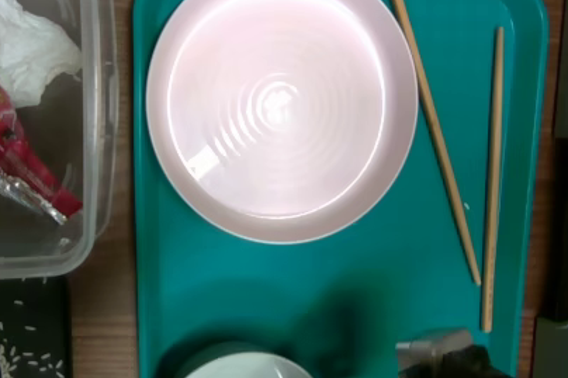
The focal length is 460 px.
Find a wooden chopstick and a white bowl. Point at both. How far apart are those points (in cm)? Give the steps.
Wooden chopstick: at (432, 117), depth ≈ 33.9 cm
White bowl: at (281, 87), depth ≈ 31.5 cm
Gap across the image ≈ 11.7 cm
Depth gap = 33.9 − 31.5 = 2.4 cm
Straight-line distance = √(gap across the image² + depth gap²) = √(11.7² + 2.4²) = 11.9 cm
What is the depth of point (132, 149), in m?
0.298
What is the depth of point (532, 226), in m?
0.374
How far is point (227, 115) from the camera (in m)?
0.310
